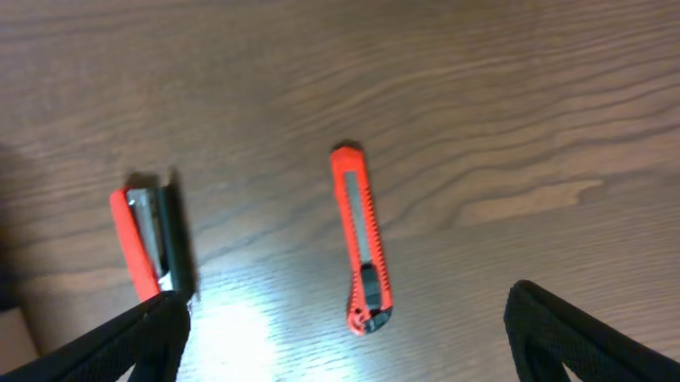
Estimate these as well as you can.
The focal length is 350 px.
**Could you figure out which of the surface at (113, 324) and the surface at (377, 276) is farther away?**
the surface at (377, 276)

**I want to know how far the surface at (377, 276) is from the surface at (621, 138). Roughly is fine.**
220 millimetres

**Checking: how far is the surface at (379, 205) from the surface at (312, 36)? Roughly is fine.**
136 millimetres

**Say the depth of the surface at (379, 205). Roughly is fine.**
270 millimetres

